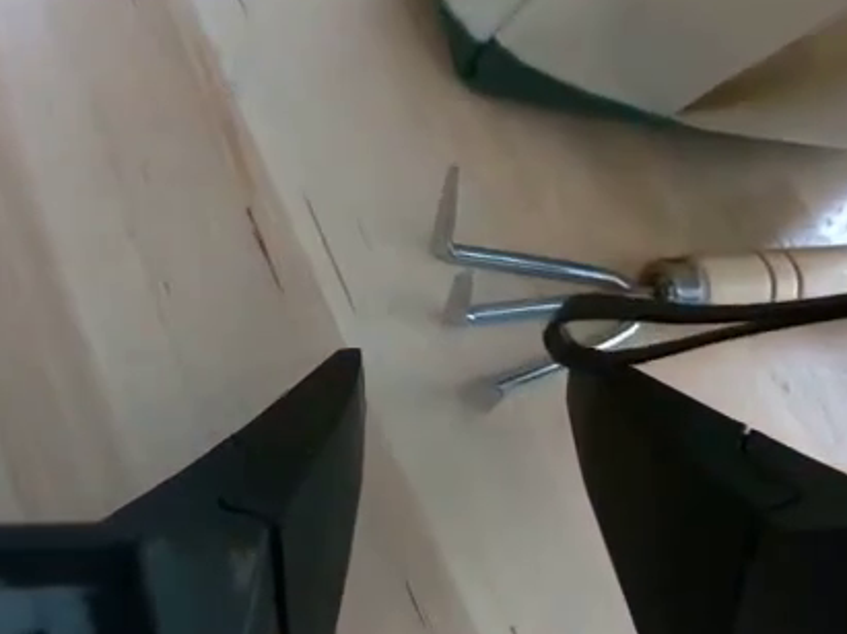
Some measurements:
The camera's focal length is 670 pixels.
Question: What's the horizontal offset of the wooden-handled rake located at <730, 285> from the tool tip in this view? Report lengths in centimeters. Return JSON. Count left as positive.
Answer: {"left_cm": -5.8}

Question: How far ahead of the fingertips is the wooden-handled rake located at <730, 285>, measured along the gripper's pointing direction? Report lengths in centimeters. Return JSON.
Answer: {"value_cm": 4.0}

